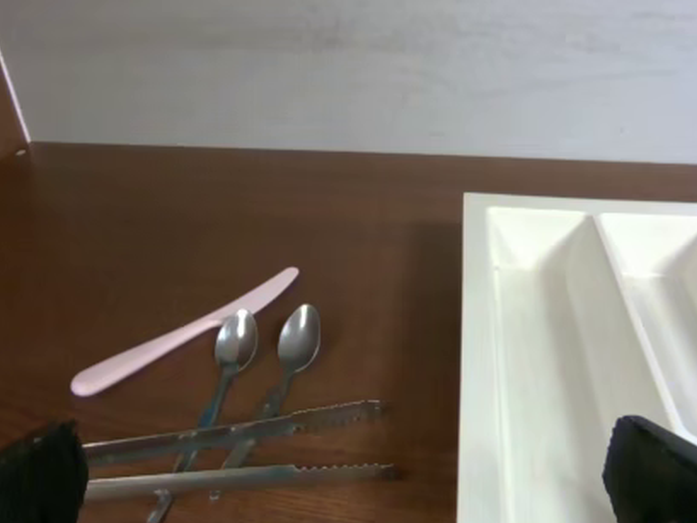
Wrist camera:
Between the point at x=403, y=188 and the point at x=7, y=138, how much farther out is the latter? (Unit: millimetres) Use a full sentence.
From the viewpoint, the point at x=7, y=138 is farther than the point at x=403, y=188 by approximately 126 millimeters.
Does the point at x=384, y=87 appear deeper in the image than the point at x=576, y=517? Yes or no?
Yes
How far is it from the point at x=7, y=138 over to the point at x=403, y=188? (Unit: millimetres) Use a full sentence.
The estimated distance from the point at x=403, y=188 to the point at x=7, y=138 is 496 millimeters.
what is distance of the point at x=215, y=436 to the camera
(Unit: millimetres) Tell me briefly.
The depth of the point at x=215, y=436 is 305 millimeters.
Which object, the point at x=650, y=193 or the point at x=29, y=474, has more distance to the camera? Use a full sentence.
As for the point at x=650, y=193 and the point at x=29, y=474, the farther away is the point at x=650, y=193.
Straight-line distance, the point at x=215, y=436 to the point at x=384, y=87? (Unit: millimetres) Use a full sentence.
Between the point at x=215, y=436 and the point at x=384, y=87, the distance is 405 millimeters.
